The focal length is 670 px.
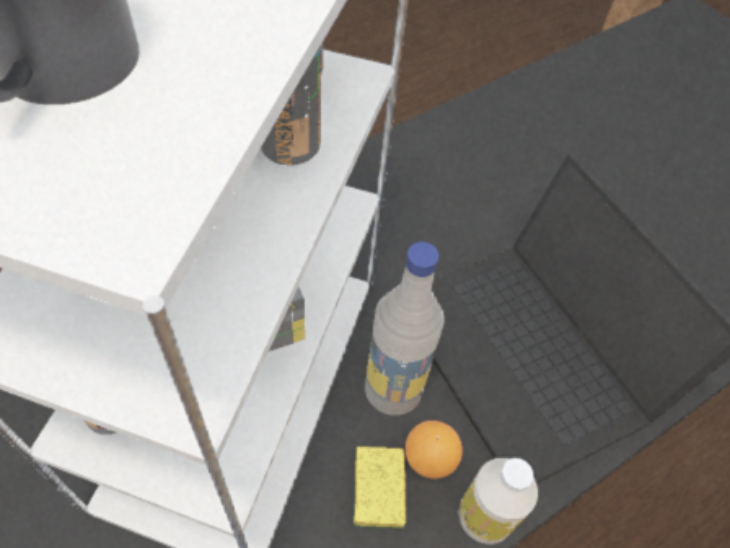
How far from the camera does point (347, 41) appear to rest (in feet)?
9.244

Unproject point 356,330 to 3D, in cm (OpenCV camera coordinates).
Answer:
(-1.3, 7.9, 94.7)

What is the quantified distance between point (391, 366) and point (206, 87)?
48.2 centimetres

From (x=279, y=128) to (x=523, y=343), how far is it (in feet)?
1.753

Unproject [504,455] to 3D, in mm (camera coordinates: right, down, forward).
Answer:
(172, 225, 844)

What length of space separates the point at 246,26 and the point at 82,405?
10.60 inches

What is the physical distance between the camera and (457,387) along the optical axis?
0.893 metres

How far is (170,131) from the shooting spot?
0.329m

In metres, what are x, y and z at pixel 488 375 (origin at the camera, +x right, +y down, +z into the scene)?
(0.163, 0.136, 0.906)

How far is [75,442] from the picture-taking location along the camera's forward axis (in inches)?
24.49

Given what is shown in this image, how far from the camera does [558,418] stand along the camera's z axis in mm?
877

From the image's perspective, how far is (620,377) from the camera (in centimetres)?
90.9

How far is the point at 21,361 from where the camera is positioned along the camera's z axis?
1.508 feet

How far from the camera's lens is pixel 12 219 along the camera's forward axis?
0.959 feet

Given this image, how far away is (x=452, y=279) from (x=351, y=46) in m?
2.056

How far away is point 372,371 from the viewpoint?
821mm

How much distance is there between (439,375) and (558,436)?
0.166m
